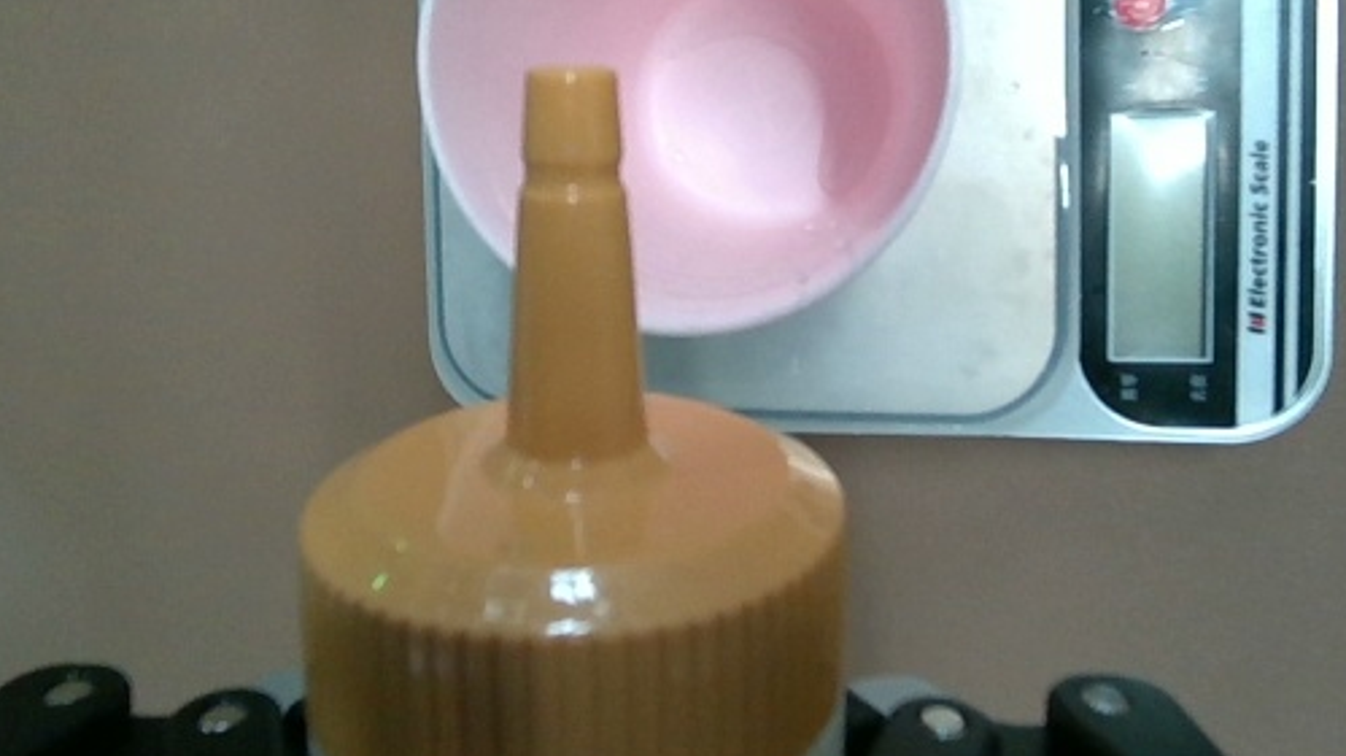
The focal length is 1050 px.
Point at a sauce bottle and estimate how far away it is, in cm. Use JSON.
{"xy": [573, 633], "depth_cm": 7.8}
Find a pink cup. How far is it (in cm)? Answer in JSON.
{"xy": [686, 90], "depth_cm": 22.2}
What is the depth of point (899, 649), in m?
0.263
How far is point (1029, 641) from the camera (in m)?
0.257
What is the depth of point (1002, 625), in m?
0.258
